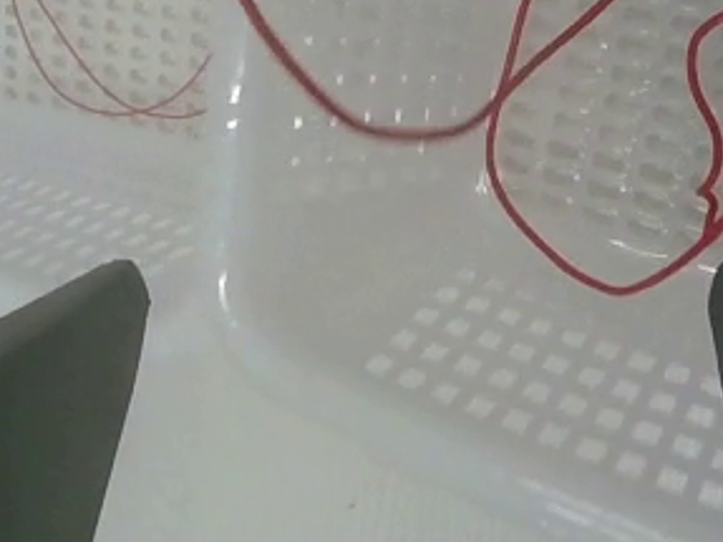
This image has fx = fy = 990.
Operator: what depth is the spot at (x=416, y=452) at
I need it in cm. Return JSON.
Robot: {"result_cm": 26.0}
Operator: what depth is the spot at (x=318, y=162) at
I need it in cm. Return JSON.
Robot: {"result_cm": 28.8}
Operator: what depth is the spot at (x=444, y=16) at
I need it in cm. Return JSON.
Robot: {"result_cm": 30.8}
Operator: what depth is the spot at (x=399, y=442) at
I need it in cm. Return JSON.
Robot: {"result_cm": 26.2}
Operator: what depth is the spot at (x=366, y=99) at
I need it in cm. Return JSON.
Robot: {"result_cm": 29.4}
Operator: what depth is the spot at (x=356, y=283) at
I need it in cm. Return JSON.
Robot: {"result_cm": 30.0}
